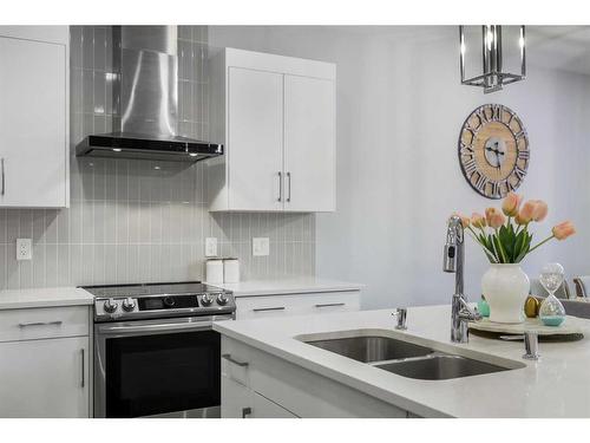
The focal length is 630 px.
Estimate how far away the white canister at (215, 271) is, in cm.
390.8
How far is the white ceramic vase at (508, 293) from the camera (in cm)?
200.8
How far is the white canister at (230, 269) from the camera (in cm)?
394.3
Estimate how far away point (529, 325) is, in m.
1.955
